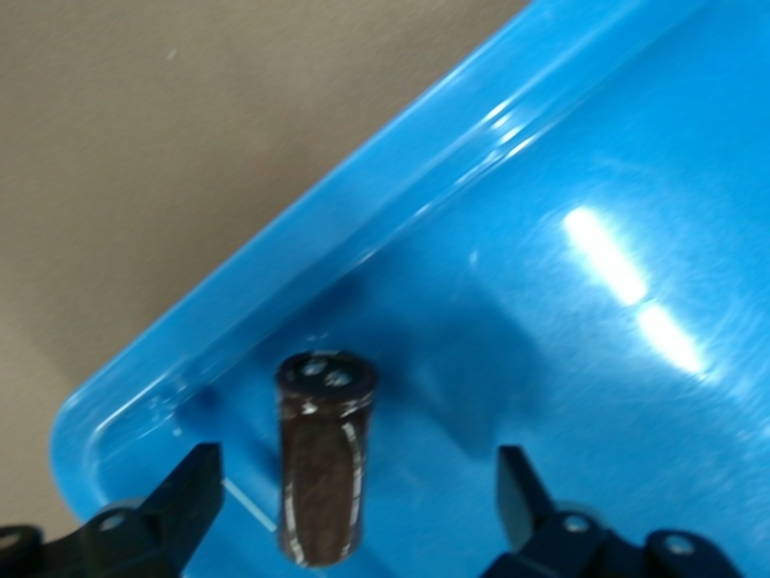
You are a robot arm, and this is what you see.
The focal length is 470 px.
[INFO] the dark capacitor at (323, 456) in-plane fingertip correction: Left by 0.8 centimeters, up by 2.0 centimeters.
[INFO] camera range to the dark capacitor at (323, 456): 12.9 centimeters.
